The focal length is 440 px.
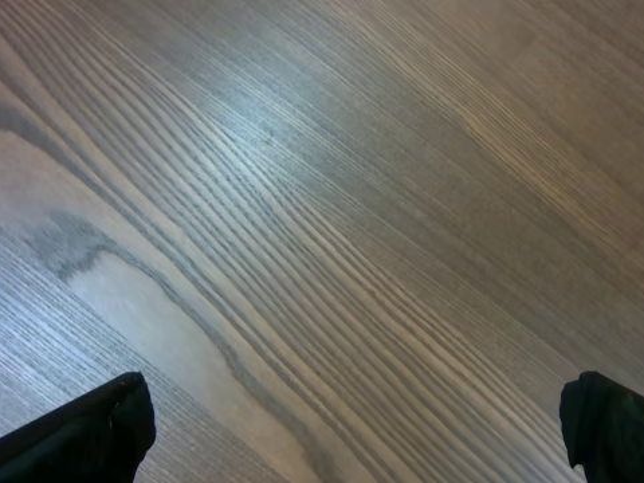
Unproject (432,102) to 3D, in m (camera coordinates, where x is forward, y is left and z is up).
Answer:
(0.324, -0.084, 0.106)

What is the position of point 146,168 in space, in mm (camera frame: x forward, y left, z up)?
(323, 123, 52)

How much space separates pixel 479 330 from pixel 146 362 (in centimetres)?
23.1

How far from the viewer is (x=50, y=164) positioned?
325 mm

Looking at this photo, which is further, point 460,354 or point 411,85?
point 411,85

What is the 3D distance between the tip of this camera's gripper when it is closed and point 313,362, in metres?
0.21

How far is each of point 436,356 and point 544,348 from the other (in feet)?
0.26

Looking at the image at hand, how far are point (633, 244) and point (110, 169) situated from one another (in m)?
0.39

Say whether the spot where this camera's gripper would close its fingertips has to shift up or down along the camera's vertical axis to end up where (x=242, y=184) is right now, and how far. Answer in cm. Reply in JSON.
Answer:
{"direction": "up", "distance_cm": 7.5}

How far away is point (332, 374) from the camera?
301 millimetres

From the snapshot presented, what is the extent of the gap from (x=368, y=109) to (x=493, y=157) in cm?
10.1

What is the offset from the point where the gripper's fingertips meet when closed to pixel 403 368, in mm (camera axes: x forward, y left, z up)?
(205, -48, -55)

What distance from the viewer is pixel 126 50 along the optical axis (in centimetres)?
33.5

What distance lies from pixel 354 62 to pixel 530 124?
0.469ft

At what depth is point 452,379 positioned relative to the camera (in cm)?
29.8

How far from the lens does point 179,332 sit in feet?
1.01

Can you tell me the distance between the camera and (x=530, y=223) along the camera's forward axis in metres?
0.31

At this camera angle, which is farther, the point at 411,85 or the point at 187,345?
the point at 411,85

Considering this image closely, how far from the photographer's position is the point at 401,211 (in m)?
0.31

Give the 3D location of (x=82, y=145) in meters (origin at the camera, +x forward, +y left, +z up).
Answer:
(0.326, 0.169, 0.068)

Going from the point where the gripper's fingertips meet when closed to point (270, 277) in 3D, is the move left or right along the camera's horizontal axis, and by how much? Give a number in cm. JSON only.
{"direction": "left", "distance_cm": 4.4}

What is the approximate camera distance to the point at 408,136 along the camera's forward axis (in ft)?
1.05

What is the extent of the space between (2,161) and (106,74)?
0.09 metres

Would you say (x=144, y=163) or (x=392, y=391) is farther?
(x=144, y=163)

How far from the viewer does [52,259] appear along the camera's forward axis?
316mm
